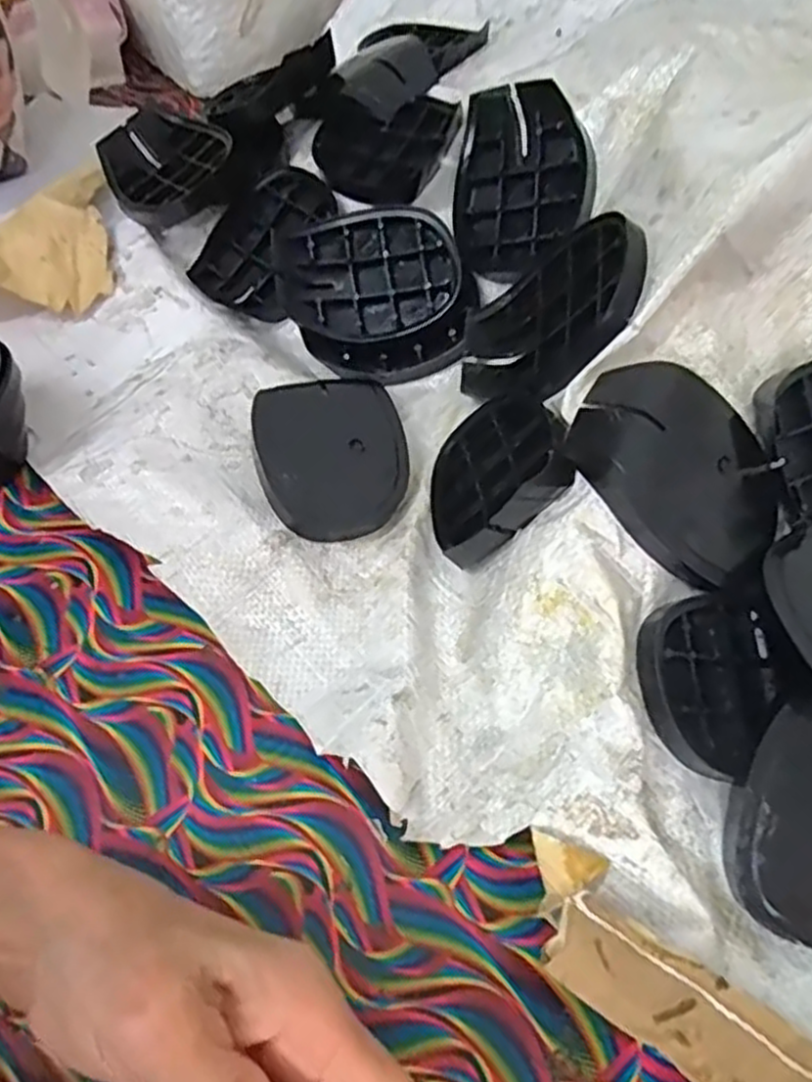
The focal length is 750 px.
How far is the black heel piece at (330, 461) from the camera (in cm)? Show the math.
Edges: (330, 380), (330, 543)
Actual span ~ 9.4 cm
Span in the image = 543 - 380 = 163 px
Depth = focal length * actual span / span in the image = 750 * 9.4 / 163 = 43.3 cm
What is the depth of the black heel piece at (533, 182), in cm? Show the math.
Edges: (519, 82), (518, 280)
Actual span ~ 12.5 cm
Span in the image = sqrt((519 - 518)**2 + (280 - 82)**2) = 198 px
Depth = focal length * actual span / span in the image = 750 * 12.5 / 198 = 47.3 cm
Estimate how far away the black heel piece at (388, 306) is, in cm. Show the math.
Edges: (279, 295), (478, 295)
Actual span ~ 13.0 cm
Span in the image = 478 - 279 = 199 px
Depth = focal length * actual span / span in the image = 750 * 13.0 / 199 = 49.0 cm
